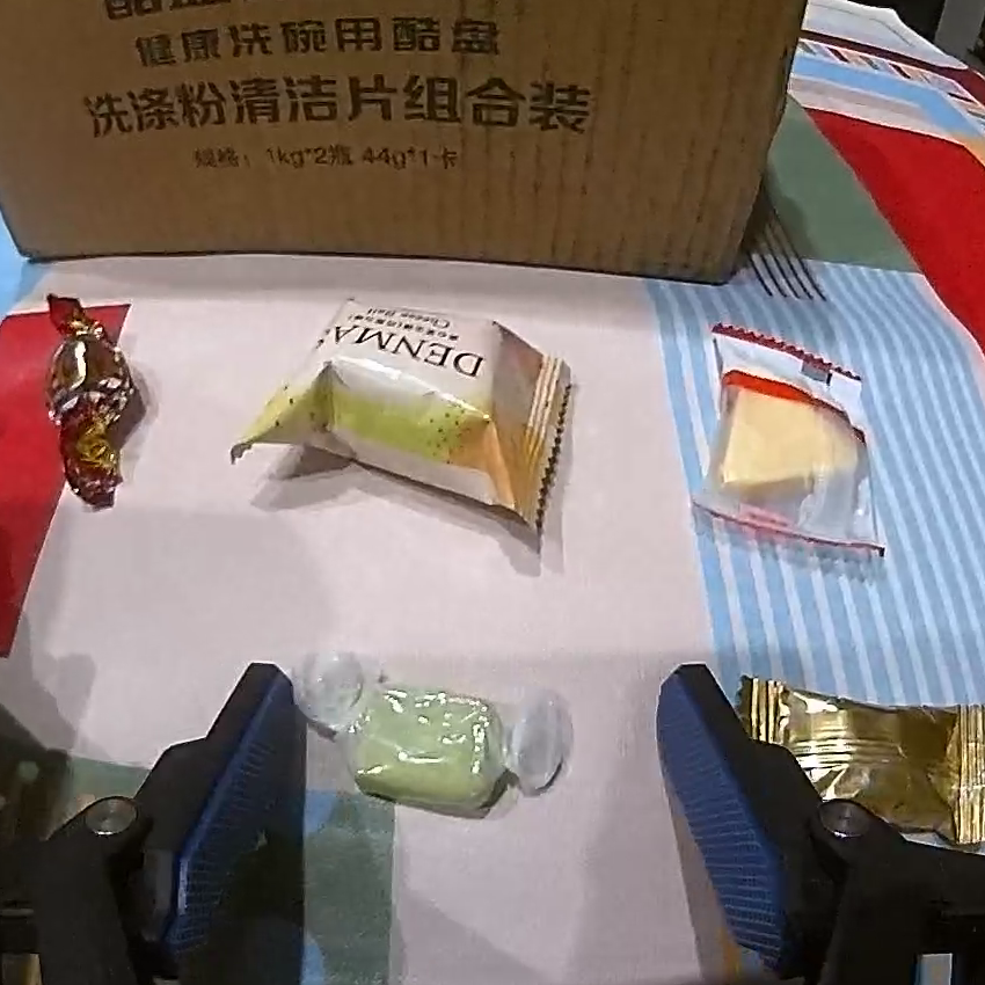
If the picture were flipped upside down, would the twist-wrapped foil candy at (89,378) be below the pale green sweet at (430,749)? Yes
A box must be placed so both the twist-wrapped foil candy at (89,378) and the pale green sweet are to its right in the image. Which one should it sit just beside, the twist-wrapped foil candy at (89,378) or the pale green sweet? The twist-wrapped foil candy
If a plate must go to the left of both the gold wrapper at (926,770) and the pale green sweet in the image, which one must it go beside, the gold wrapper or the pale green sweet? The pale green sweet
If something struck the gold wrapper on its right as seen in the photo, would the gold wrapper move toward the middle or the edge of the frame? The middle
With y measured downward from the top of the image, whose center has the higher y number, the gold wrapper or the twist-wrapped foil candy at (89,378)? The gold wrapper
